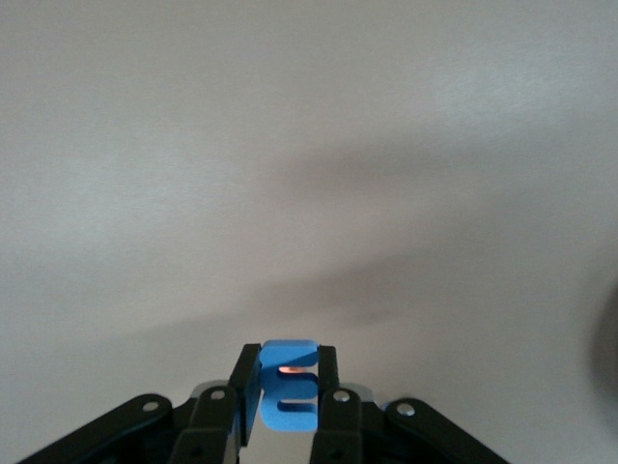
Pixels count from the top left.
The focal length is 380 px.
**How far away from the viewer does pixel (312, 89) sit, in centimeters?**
23.8cm.

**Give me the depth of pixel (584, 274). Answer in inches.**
10.6in.

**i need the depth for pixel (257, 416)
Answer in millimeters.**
270mm.

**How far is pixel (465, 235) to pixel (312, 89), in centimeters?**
14.3cm.

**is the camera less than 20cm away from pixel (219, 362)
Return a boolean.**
False

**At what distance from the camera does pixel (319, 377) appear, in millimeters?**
134mm.

